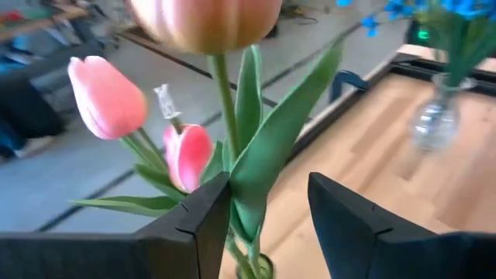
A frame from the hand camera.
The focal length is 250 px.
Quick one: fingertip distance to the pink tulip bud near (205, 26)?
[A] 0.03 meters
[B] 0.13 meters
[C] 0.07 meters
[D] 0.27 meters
C
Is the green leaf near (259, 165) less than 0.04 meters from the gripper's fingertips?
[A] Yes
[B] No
A
